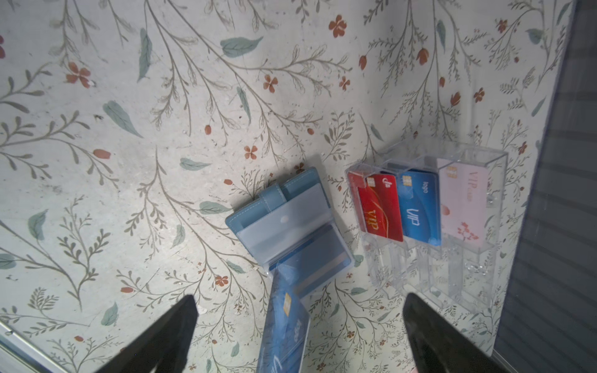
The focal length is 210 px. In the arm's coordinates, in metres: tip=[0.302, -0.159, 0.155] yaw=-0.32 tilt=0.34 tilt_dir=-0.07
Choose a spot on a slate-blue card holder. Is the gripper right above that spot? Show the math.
Slate-blue card holder: pixel (255, 216)
Going straight down, the gripper lands at: (252, 187)
Error right in the image ≈ -0.003 m
Error up in the image ≈ -0.021 m
Image right, in the arm's axes = (cos(yaw), sin(yaw)) = (cos(-0.32), sin(-0.32)) = (0.949, -0.315)
Image up, in the arm's axes = (-sin(yaw), cos(yaw)) = (0.315, 0.949)
Move = error right * image right + error up * image up = -0.003 * (0.949, -0.315) + (-0.021) * (0.315, 0.949) = (-0.009, -0.019) m
Goal = tip + move = (0.302, -0.159) + (-0.009, -0.019) = (0.293, -0.178) m
Distance to move = sqrt((-0.009)^2 + (-0.019)^2) = 0.021 m
Lined up (within 0.02 m)? 0.021 >= 0.02, so no
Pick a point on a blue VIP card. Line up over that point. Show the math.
Blue VIP card: pixel (417, 210)
Going straight down, the gripper lands at: (252, 187)
Error right in the image ≈ 0.162 m
Error up in the image ≈ -0.022 m
Image right, in the arm's axes = (cos(yaw), sin(yaw)) = (cos(-0.32), sin(-0.32)) = (0.949, -0.315)
Image up, in the arm's axes = (-sin(yaw), cos(yaw)) = (0.315, 0.949)
Move = error right * image right + error up * image up = 0.162 * (0.949, -0.315) + (-0.022) * (0.315, 0.949) = (0.147, -0.072) m
Goal = tip + move = (0.302, -0.159) + (0.147, -0.072) = (0.449, -0.231) m
Distance to move = sqrt(0.147^2 + (-0.072)^2) = 0.164 m
Lined up to begin with (within 0.02 m)? 0.164 >= 0.02, so no
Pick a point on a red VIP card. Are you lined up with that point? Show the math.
Red VIP card: pixel (378, 207)
Going straight down, the gripper lands at: (252, 187)
Error right in the image ≈ 0.136 m
Error up in the image ≈ -0.029 m
Image right, in the arm's axes = (cos(yaw), sin(yaw)) = (cos(-0.32), sin(-0.32)) = (0.949, -0.315)
Image up, in the arm's axes = (-sin(yaw), cos(yaw)) = (0.315, 0.949)
Move = error right * image right + error up * image up = 0.136 * (0.949, -0.315) + (-0.029) * (0.315, 0.949) = (0.120, -0.070) m
Goal = tip + move = (0.302, -0.159) + (0.120, -0.070) = (0.422, -0.229) m
Distance to move = sqrt(0.120^2 + (-0.070)^2) = 0.139 m
Lined up (within 0.02 m)? 0.139 >= 0.02, so no
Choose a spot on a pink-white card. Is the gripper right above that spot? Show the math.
Pink-white card: pixel (462, 200)
Going straight down, the gripper lands at: (252, 187)
Error right in the image ≈ 0.187 m
Error up in the image ≈ -0.003 m
Image right, in the arm's axes = (cos(yaw), sin(yaw)) = (cos(-0.32), sin(-0.32)) = (0.949, -0.315)
Image up, in the arm's axes = (-sin(yaw), cos(yaw)) = (0.315, 0.949)
Move = error right * image right + error up * image up = 0.187 * (0.949, -0.315) + (-0.003) * (0.315, 0.949) = (0.177, -0.062) m
Goal = tip + move = (0.302, -0.159) + (0.177, -0.062) = (0.479, -0.221) m
Distance to move = sqrt(0.177^2 + (-0.062)^2) = 0.188 m
Lined up (within 0.02 m)? 0.188 >= 0.02, so no
